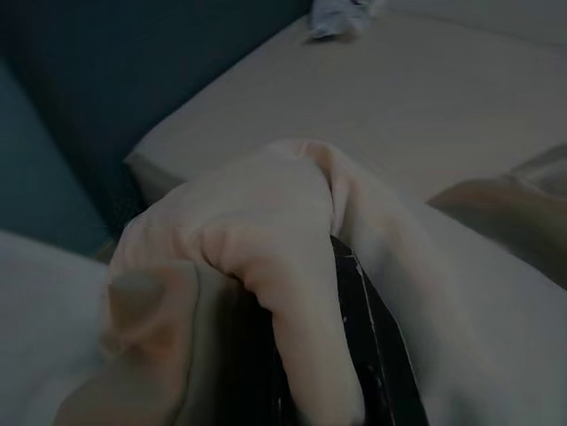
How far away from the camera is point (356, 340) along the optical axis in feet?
0.209

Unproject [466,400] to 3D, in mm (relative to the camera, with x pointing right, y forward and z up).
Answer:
(33, 67, -35)

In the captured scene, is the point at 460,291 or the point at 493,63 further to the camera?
the point at 493,63

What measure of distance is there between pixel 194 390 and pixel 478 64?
3.311ft

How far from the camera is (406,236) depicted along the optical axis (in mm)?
96

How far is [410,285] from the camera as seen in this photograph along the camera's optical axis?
3.34 inches

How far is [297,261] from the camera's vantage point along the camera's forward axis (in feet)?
0.226

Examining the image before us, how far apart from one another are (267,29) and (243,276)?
0.945 metres

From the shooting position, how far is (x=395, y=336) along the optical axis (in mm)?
66

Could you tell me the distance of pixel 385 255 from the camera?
9.5 cm

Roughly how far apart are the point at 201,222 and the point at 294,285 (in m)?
0.036

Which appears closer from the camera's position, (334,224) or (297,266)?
(297,266)

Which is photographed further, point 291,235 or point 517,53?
point 517,53

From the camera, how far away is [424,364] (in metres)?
0.070

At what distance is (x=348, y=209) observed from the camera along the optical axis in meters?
0.111

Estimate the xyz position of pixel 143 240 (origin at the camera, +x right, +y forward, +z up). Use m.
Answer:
(-0.043, 0.106, -0.009)

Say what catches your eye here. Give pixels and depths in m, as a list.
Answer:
- cloth [292, 265]: 0.067 m

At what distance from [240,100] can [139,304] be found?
0.754 metres
